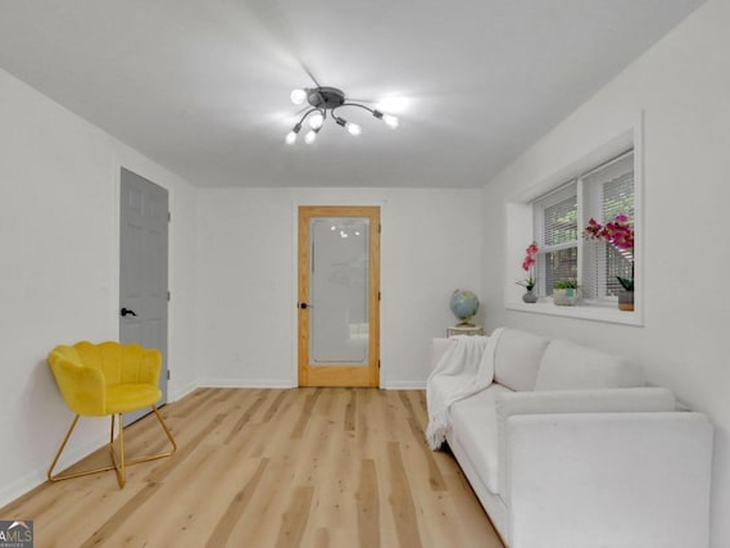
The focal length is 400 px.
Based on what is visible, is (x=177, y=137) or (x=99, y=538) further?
(x=177, y=137)

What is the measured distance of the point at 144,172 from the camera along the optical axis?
11.6 ft

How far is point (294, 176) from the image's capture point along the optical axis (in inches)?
165

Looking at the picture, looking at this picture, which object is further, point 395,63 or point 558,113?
point 558,113

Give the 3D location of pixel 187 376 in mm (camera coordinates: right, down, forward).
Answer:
(-1934, 1120, 4390)

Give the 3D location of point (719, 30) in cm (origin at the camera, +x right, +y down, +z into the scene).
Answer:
(139, -96, 159)

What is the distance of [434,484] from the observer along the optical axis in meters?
2.38

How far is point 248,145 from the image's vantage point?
3.28 m

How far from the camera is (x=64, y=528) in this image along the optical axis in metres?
1.94

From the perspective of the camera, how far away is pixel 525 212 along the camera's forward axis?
12.7 feet

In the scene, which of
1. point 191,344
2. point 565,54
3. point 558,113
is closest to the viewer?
point 565,54

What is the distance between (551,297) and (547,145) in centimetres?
134

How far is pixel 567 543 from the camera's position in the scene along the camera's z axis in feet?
5.11

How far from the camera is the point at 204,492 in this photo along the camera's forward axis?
2278 mm

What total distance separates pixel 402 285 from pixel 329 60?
2.93 m

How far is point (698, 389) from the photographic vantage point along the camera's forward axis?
1689 millimetres

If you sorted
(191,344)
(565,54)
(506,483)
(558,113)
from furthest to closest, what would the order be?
(191,344) → (558,113) → (565,54) → (506,483)

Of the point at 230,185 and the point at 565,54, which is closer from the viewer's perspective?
the point at 565,54

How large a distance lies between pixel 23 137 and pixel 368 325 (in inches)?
134

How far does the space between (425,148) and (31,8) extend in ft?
8.27

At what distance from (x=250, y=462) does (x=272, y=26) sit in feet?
8.28

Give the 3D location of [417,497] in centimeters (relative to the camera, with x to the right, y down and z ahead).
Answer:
(29, 124, 224)

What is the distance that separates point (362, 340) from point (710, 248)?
346cm
